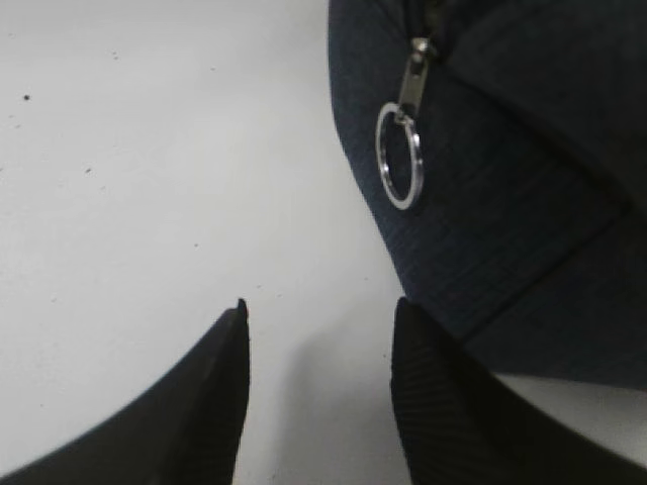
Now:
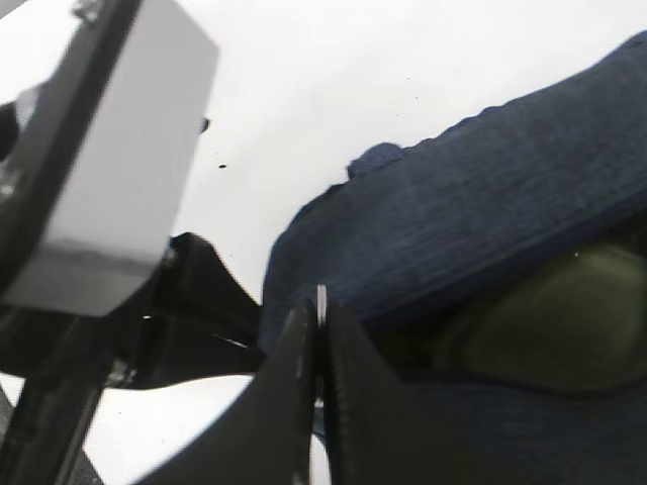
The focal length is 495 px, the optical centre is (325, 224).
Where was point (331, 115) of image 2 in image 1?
out of view
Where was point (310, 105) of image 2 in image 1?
out of view
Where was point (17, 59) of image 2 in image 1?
out of view
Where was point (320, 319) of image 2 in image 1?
on the gripper
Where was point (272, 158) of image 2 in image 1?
out of view
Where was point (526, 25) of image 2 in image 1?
out of view
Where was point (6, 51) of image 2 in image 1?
out of view
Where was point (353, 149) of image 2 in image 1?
out of view
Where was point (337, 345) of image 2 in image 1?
on the gripper
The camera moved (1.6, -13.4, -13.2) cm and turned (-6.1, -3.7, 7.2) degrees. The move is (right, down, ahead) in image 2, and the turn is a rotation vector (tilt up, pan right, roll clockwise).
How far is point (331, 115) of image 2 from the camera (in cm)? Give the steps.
In image 1: out of view, so can't triangulate
Estimated depth ≈ 45.5 cm
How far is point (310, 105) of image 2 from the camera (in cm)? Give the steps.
In image 1: out of view, so can't triangulate
Estimated depth ≈ 46.6 cm
